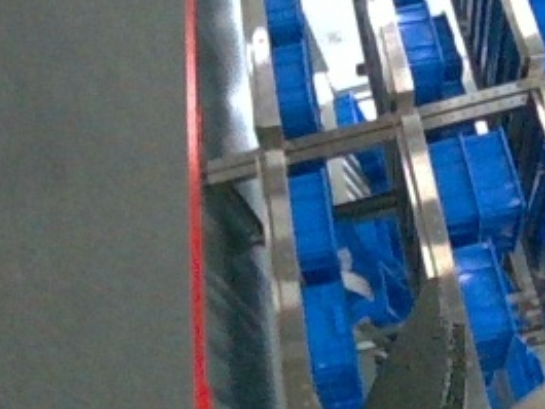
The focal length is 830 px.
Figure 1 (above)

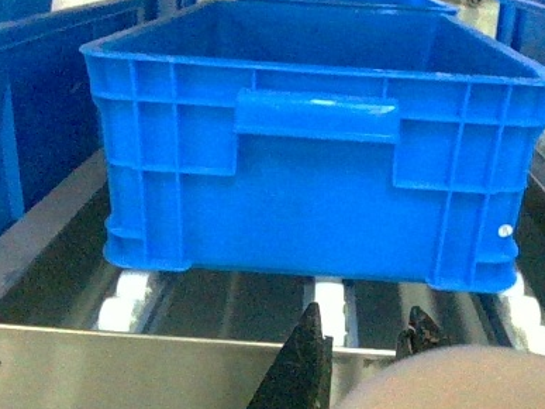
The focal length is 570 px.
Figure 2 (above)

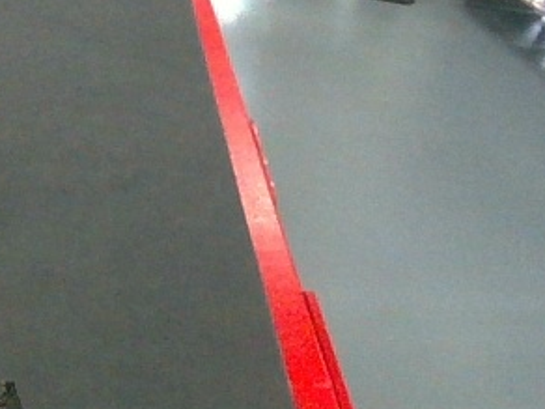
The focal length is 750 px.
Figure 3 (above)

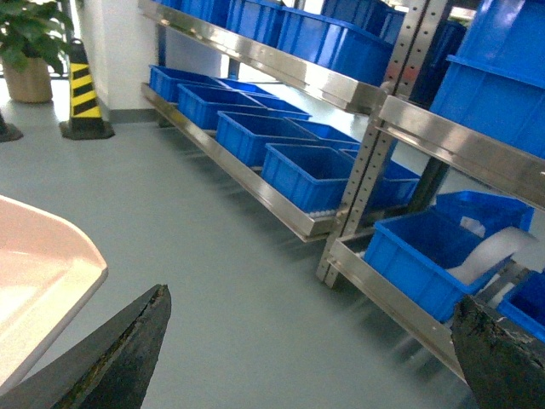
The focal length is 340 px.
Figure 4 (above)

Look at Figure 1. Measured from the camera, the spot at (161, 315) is 0.590m away.
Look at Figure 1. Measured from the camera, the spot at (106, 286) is 0.520m away.
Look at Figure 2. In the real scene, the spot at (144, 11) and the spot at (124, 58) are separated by 0.454m, point to point.
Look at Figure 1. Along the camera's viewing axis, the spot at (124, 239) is 0.562m out.
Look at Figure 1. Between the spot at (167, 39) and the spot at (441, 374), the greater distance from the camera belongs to the spot at (167, 39).
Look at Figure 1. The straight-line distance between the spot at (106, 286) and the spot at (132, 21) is 0.248m.
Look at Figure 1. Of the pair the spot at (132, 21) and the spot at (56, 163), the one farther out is the spot at (132, 21).
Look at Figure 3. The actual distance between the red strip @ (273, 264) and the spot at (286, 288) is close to 0.035m.
